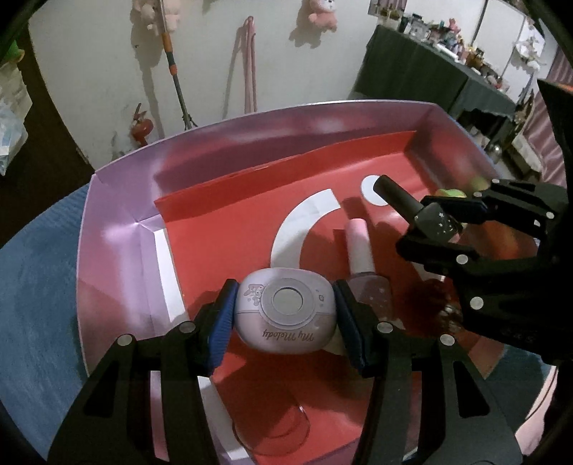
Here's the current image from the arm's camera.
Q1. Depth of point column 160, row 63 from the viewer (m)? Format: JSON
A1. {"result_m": 0.695}

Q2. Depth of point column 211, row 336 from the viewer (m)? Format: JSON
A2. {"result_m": 0.072}

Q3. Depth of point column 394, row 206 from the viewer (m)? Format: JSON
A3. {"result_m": 0.145}

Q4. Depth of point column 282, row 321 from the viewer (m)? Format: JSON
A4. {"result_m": 0.092}

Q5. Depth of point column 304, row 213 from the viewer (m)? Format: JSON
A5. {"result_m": 0.171}

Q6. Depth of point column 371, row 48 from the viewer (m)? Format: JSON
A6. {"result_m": 0.947}

